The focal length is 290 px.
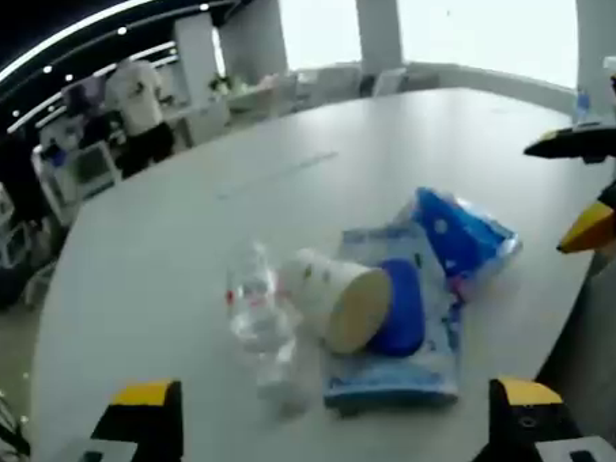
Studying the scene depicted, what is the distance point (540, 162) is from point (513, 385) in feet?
2.306

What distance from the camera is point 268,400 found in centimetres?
20.9

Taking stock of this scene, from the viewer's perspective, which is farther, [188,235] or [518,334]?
[188,235]

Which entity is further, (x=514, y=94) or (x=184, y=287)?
(x=514, y=94)

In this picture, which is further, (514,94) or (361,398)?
(514,94)

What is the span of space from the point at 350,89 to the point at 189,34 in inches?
159.96

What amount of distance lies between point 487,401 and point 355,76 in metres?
2.758

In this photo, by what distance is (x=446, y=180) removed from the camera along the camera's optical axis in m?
0.482

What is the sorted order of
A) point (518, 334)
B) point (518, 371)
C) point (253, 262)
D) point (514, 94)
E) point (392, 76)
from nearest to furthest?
point (518, 371) → point (518, 334) → point (253, 262) → point (392, 76) → point (514, 94)

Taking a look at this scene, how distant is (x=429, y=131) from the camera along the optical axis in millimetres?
758

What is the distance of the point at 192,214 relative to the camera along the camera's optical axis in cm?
53.0

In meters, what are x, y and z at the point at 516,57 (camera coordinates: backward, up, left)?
(-1.555, 1.473, -1.600)

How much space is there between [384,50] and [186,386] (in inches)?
132.72

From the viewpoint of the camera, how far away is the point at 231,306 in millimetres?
250

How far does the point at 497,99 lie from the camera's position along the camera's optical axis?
1.299m

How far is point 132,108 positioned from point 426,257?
8.751ft

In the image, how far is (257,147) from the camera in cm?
83.0

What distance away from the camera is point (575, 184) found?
0.421m

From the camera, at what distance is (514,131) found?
2.437 ft

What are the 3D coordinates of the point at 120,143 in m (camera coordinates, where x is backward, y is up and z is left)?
(-2.166, 0.845, 1.731)

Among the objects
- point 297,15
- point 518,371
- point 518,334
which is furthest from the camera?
point 297,15

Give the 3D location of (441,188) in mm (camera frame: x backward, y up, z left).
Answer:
(-458, 78, -227)

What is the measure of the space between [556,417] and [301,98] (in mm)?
3102
